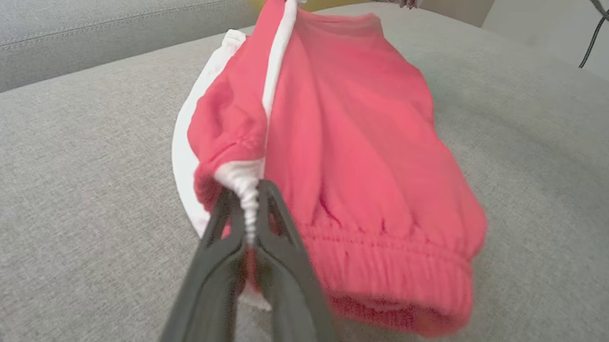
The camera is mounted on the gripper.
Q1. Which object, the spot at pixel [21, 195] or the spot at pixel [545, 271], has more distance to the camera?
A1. the spot at pixel [545, 271]

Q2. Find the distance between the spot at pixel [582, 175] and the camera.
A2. about 12.0 inches

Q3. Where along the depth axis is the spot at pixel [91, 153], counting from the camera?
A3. about 8.1 inches

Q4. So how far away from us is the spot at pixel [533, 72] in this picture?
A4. about 17.8 inches

